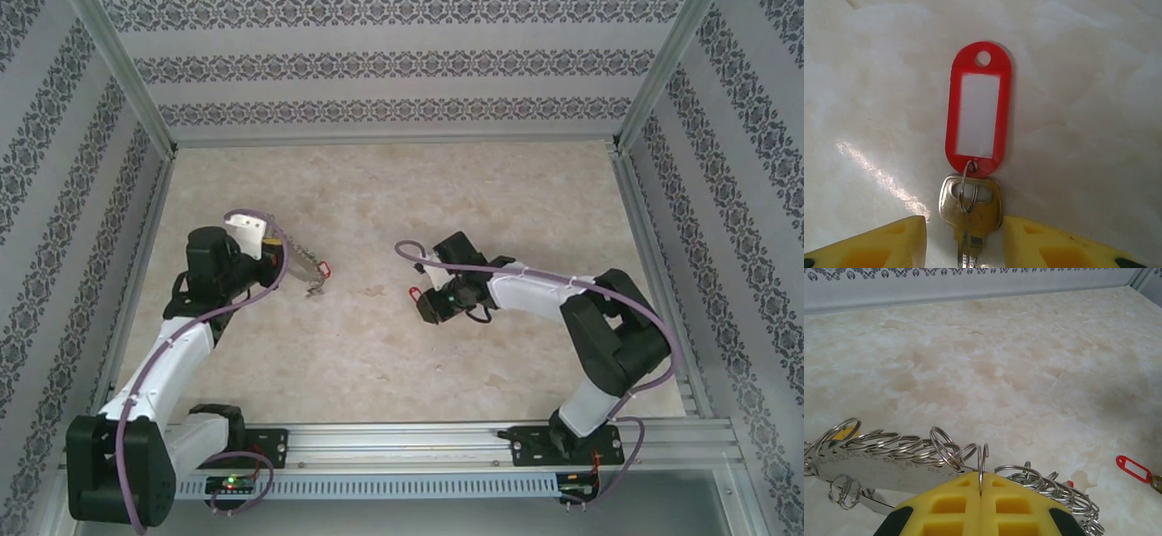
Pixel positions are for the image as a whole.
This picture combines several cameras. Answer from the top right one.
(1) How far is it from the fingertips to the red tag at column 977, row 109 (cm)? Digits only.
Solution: 4.2
